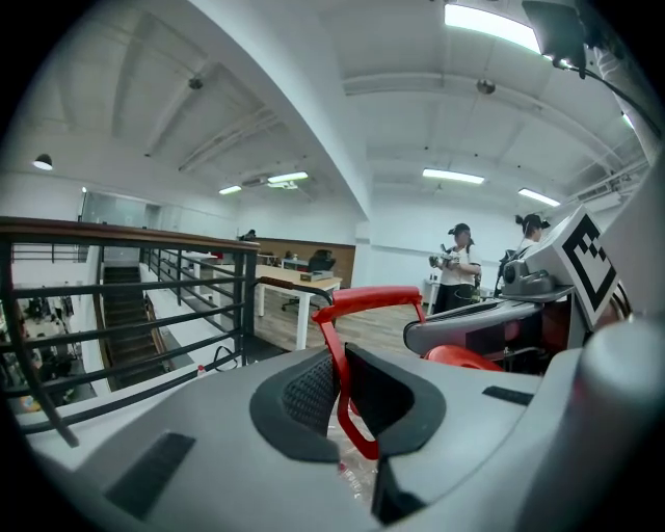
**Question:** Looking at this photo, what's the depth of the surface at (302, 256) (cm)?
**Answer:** 505.0 centimetres

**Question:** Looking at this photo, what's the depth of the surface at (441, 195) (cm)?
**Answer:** 352.0 centimetres

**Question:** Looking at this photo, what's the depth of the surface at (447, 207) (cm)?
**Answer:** 350.1 centimetres

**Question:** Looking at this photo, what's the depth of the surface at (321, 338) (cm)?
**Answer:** 178.6 centimetres

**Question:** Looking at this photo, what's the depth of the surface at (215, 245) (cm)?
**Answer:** 70.6 centimetres

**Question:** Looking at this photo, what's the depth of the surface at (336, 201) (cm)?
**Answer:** 464.0 centimetres

